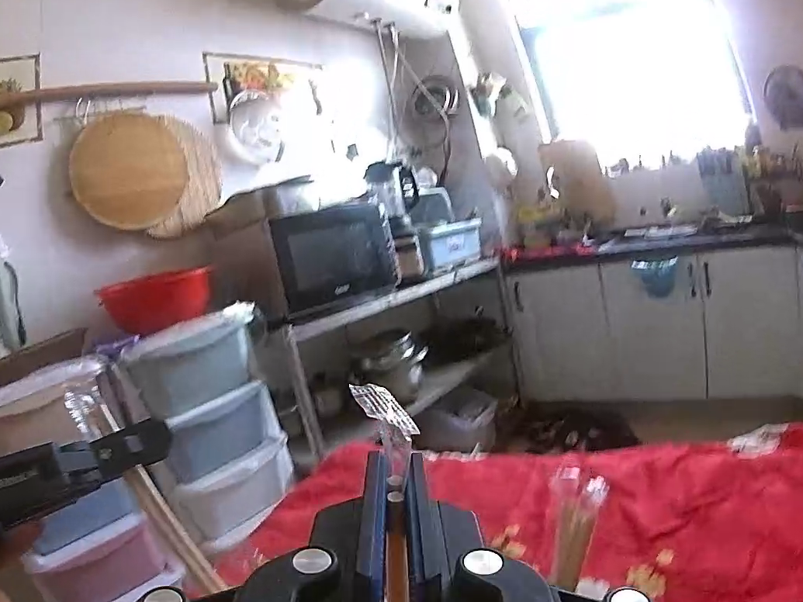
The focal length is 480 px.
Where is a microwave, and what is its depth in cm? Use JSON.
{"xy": [302, 265], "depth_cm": 117.7}
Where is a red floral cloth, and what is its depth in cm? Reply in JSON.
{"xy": [758, 542], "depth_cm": 33.7}
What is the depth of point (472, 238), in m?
1.917
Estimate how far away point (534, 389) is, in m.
2.086
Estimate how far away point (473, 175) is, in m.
2.181
